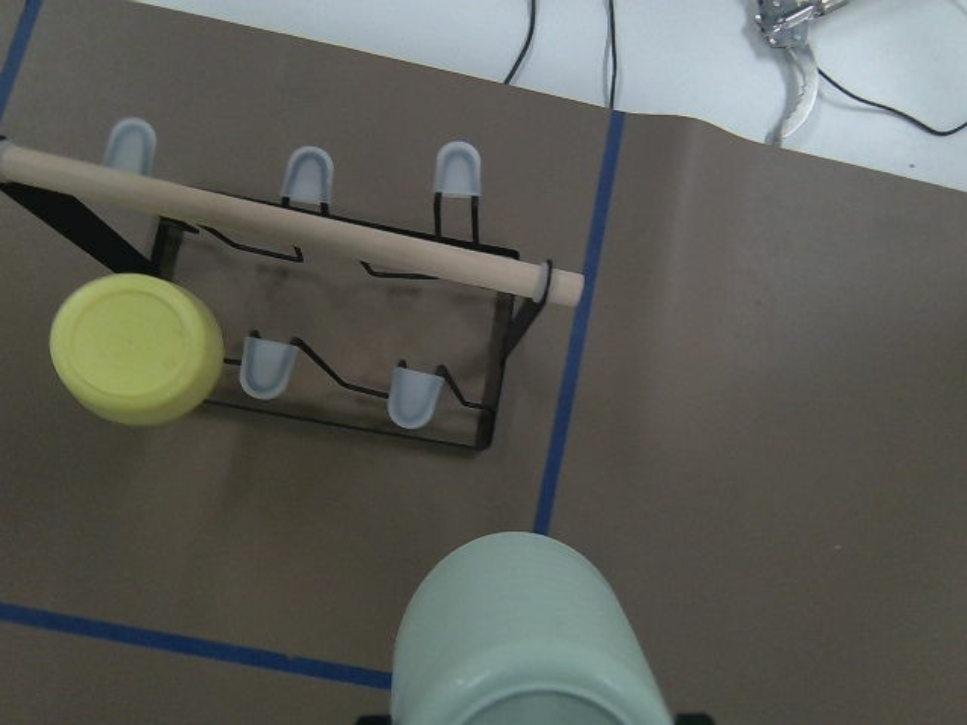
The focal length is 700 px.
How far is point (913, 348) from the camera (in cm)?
49.0
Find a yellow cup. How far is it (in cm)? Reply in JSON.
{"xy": [136, 343], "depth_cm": 28.4}
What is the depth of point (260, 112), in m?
0.467
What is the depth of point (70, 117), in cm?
45.4
